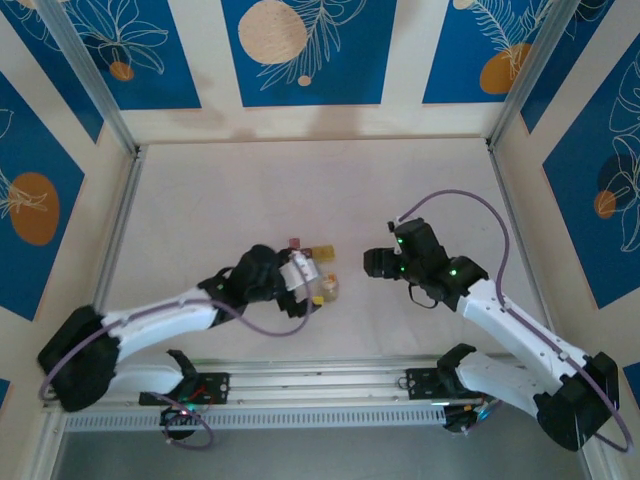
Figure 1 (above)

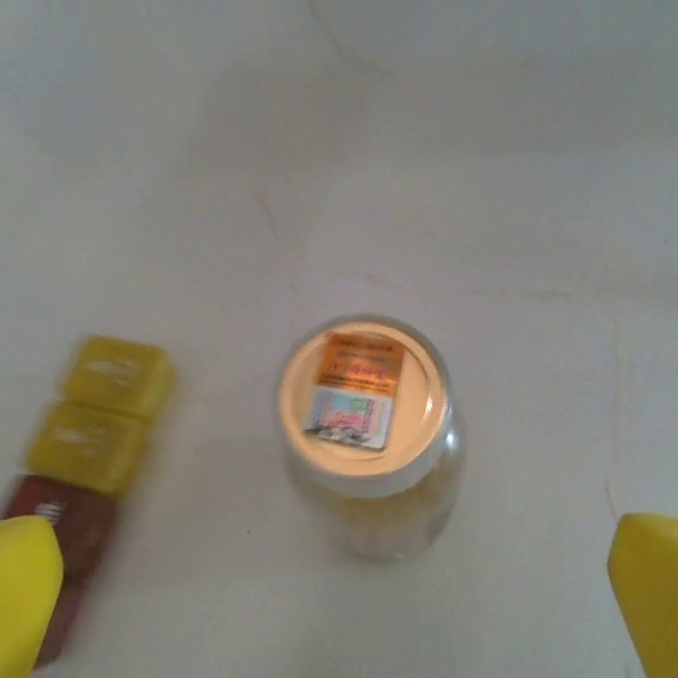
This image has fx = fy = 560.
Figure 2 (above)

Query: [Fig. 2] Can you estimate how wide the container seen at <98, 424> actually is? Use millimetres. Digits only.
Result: 28
